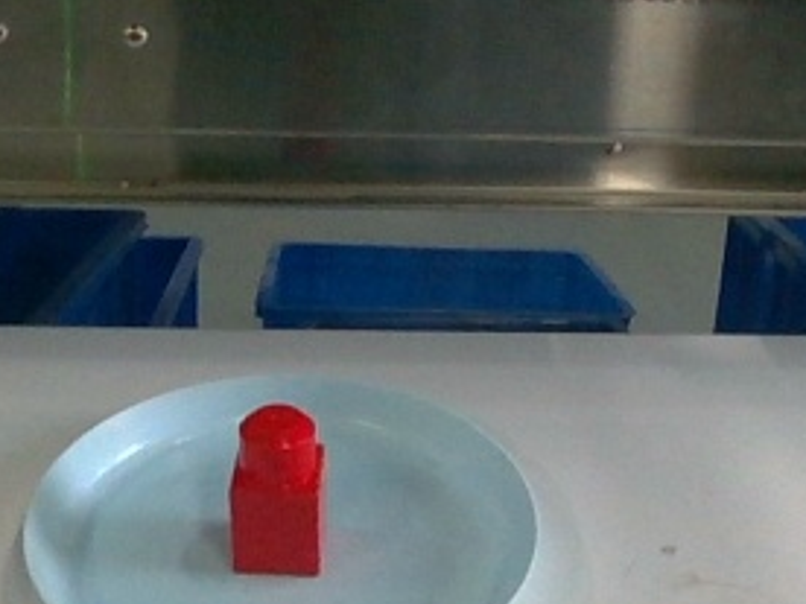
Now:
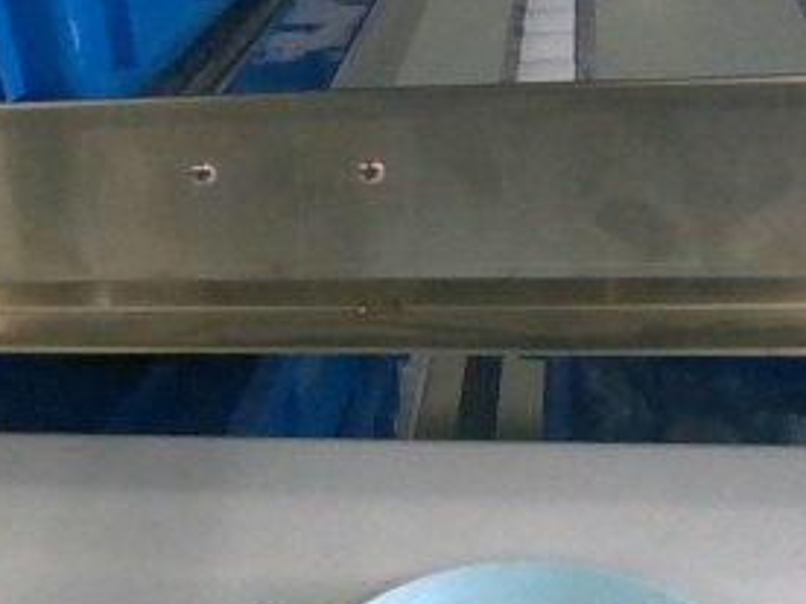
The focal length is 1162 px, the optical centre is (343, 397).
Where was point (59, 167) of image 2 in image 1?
out of view
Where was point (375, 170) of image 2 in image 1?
[139, 35]
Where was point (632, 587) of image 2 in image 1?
[344, 394]
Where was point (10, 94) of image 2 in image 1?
out of view
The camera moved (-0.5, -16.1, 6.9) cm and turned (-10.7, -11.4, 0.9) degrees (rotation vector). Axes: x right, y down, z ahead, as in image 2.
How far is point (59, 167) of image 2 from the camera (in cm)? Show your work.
In image 1: out of view, so can't triangulate
Estimated depth: about 39.4 cm
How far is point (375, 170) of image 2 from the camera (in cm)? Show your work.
In image 1: (139, 35)
Lens distortion: small
Corrected for the turn = (139, 35) rotated by (10.7, 11.4, -0.9) degrees = (358, -211)
Parallax in y = -211 - 170 = -381 px
Pixels from centre = -211 - 397 = -608 px
Depth = (focal length * move down - pixels from centre * move ahead) / parallax = (1162 * (-16.1) - (-608) * 6.9) / (-381) = (-18708.2 - (-4195.2)) / (-381) = -14513 / (-381) = 38.1 cm
